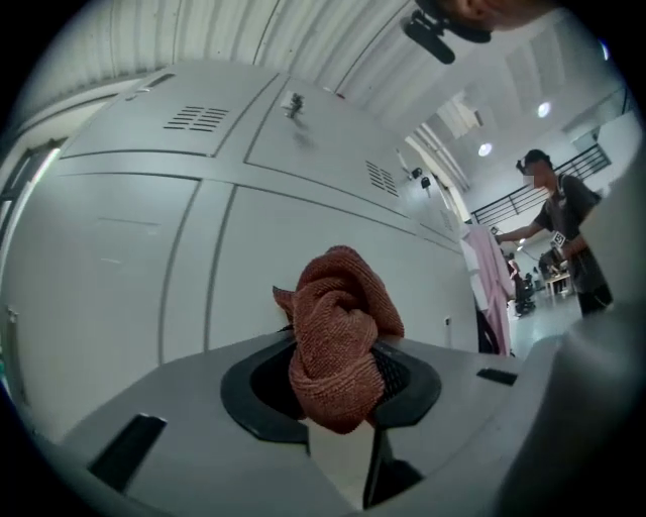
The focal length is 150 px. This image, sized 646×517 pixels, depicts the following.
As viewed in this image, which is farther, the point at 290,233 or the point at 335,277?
the point at 290,233

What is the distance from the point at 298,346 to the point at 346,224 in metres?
0.13

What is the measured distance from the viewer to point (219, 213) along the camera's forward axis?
0.339 ft

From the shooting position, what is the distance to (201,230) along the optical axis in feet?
0.31

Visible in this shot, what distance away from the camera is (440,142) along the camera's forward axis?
3.02 metres

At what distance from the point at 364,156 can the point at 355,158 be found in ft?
0.12

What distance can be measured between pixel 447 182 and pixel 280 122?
6.01 meters

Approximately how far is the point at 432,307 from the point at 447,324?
0.07m

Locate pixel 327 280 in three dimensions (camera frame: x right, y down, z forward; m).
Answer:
(0.002, 0.014, 0.093)

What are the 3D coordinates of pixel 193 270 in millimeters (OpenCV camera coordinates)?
(-89, 9, 84)

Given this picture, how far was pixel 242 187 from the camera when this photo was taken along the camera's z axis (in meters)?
0.12

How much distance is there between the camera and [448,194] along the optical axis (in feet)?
13.40

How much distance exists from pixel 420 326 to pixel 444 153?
5.50 meters

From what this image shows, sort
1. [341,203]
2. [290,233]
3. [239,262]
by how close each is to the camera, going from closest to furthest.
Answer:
[239,262] → [290,233] → [341,203]

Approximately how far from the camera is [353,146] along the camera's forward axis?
0.775 ft

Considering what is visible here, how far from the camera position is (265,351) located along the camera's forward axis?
7.1 centimetres

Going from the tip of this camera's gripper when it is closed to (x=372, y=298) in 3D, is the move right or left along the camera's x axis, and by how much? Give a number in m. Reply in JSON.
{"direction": "right", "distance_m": 0.022}

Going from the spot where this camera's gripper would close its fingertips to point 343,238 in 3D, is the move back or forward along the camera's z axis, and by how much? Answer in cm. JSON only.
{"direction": "forward", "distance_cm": 4.4}

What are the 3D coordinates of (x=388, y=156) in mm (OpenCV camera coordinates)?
(147, -237, 302)

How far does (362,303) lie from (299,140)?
21.1 cm

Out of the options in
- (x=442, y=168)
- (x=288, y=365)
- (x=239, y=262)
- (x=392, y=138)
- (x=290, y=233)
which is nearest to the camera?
(x=288, y=365)

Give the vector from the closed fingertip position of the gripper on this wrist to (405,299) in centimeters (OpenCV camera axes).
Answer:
(9.2, -0.1, 6.4)

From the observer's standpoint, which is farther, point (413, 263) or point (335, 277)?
point (413, 263)

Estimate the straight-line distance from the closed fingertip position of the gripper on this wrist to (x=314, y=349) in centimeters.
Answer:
3.7

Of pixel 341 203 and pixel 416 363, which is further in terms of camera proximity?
pixel 341 203

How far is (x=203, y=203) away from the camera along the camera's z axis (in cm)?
9.9

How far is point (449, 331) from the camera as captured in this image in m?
0.21
